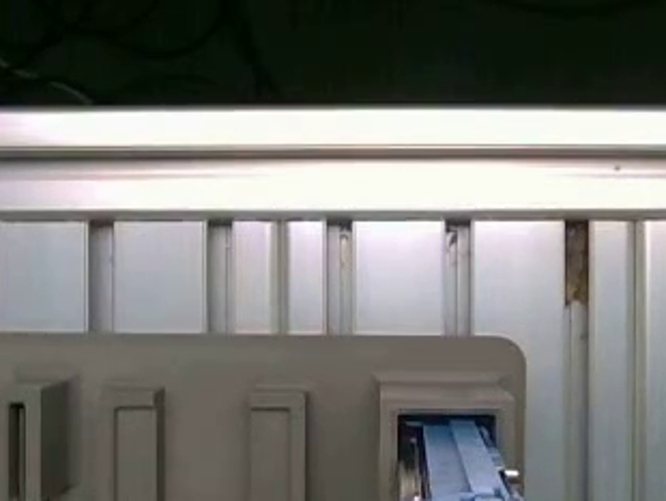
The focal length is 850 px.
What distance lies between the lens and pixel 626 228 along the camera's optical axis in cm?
27.9

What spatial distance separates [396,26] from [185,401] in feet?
2.98

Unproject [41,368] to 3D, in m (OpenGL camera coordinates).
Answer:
(-0.093, -0.038, -0.280)

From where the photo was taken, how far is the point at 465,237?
28.4 centimetres

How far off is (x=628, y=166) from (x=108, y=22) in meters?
1.00

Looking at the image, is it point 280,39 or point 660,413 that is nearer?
point 660,413

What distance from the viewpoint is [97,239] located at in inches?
11.54

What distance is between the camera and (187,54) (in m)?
1.14

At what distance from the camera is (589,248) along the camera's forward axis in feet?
0.92

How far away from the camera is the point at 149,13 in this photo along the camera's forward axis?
1149mm

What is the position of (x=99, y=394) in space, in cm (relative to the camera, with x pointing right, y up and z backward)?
(-7.4, -4.6, -27.6)

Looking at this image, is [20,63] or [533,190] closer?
[533,190]

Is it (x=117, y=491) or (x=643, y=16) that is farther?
(x=643, y=16)

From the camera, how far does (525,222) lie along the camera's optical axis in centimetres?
28.1

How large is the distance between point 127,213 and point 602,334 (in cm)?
16.4

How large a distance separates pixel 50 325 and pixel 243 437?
7.5 cm

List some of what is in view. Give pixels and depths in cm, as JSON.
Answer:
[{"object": "grey holder", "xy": [194, 379], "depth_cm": 27.8}, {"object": "disk", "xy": [460, 461], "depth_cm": 19.1}]

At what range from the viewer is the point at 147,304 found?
288 mm
